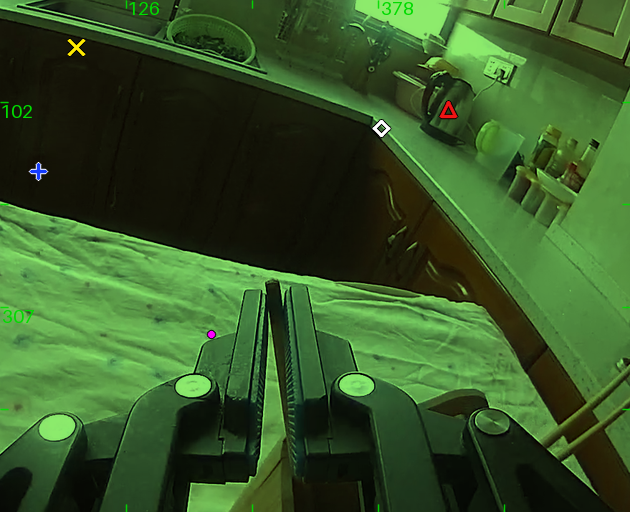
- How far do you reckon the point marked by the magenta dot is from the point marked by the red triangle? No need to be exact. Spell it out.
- one hundred twenty-eight centimetres
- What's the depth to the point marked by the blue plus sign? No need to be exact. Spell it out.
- one hundred nineteen centimetres
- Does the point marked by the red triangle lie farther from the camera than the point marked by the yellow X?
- yep
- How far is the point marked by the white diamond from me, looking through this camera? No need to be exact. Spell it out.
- one hundred twenty-four centimetres
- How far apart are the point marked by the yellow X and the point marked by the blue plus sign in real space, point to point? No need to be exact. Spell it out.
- forty-three centimetres
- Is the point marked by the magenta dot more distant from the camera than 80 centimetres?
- nope
